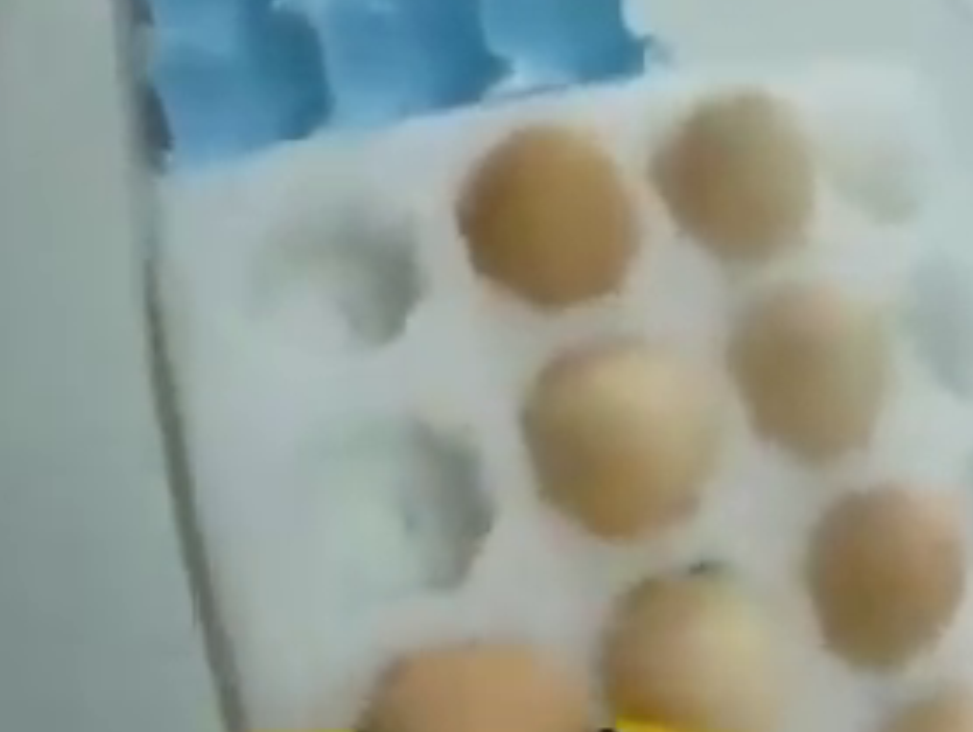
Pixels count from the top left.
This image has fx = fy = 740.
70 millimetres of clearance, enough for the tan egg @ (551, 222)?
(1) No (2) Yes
(2) Yes
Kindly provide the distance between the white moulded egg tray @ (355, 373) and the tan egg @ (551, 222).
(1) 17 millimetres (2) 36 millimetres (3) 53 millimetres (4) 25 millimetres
(3) 53 millimetres
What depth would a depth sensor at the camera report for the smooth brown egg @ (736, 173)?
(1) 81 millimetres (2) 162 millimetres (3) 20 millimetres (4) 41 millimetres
(2) 162 millimetres
